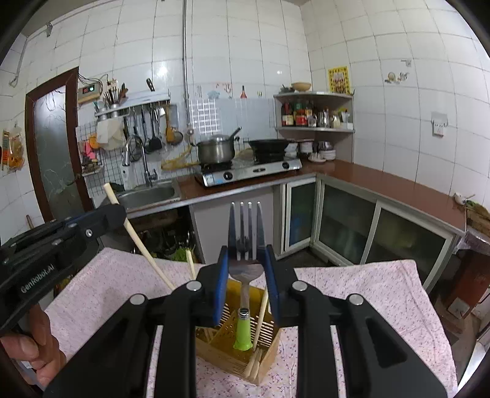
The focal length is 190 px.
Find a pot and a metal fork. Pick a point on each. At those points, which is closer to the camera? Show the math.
Pot: at (216, 149), depth ≈ 114.2 cm
Metal fork: at (244, 267), depth ≈ 11.6 cm
Depths: 11.6 < 114.2
Closer to the camera: metal fork
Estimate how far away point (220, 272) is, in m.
0.094
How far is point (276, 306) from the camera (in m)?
0.073
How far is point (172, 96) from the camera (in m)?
1.238
